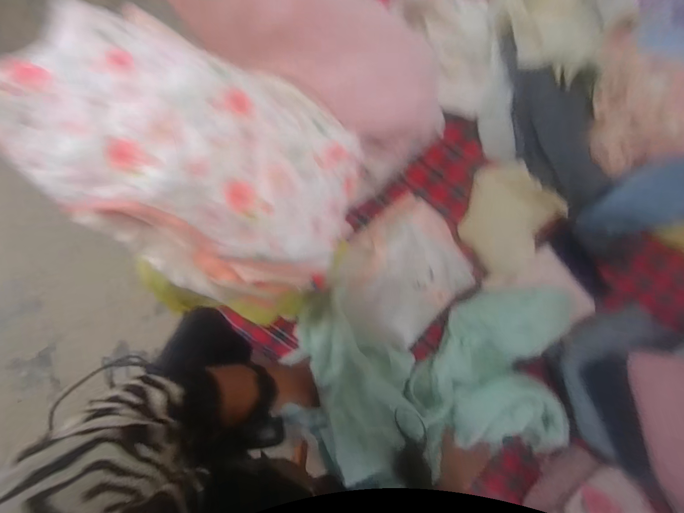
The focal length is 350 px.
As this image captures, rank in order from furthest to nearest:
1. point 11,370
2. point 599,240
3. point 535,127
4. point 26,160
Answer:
1. point 11,370
2. point 599,240
3. point 535,127
4. point 26,160

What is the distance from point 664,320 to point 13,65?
1.052m

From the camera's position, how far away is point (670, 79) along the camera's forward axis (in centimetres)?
60.7

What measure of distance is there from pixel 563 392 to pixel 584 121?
1.528 feet

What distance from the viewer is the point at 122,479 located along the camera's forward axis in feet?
0.702

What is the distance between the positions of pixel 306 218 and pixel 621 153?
605 mm

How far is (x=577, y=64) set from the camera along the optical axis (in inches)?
20.76

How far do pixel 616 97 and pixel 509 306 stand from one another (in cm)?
41.4

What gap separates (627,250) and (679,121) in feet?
0.787

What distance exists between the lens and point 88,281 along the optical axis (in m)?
1.054

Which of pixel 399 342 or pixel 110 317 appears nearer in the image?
pixel 399 342

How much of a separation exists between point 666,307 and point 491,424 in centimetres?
46.3

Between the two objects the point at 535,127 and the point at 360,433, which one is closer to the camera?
the point at 360,433

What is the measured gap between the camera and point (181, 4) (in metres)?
0.401

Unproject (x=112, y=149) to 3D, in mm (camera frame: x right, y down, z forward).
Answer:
(-208, -98, 315)

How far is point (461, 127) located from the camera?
1.991ft

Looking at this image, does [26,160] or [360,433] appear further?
[360,433]

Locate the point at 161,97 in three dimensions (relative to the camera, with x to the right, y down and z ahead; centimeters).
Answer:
(-16.9, -14.8, 32.3)

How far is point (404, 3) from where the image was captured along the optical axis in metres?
0.551

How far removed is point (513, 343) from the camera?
0.538m

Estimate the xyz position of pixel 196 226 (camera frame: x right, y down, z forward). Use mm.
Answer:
(-139, -28, 332)

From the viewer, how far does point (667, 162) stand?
621mm

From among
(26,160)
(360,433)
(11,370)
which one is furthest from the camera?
(11,370)
